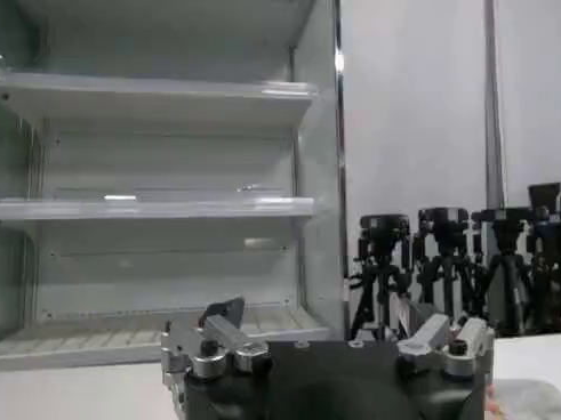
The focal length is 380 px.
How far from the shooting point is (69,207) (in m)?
0.996

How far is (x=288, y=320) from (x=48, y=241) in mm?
852

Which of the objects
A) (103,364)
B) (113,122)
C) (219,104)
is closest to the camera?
(103,364)

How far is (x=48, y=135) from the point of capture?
135.9 cm

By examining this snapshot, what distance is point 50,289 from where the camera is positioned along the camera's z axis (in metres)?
1.293

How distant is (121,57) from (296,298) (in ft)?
3.680

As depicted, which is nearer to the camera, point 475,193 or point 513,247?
point 513,247

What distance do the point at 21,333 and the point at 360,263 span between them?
3.594 ft

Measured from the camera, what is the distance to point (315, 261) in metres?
1.208

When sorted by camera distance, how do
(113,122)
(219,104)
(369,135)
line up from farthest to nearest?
1. (369,135)
2. (113,122)
3. (219,104)

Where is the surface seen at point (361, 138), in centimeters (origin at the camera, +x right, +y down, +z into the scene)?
(38.8, -33.9, 178.2)

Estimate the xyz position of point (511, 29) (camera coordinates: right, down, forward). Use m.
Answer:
(1.261, -0.989, 1.991)

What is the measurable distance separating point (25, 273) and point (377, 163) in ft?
4.812

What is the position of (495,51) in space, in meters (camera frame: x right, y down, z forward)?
(1.150, -0.847, 1.956)

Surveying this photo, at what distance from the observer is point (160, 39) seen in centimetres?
147.3

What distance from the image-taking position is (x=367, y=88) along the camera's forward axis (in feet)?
5.947

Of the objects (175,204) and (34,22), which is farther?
(34,22)

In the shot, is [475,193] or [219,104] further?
[475,193]

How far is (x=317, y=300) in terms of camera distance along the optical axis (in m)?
1.192

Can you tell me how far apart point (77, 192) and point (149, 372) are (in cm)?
94.5

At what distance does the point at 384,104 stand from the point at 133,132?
115.0cm

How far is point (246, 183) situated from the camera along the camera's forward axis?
4.828ft

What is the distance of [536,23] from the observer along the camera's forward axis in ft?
6.637
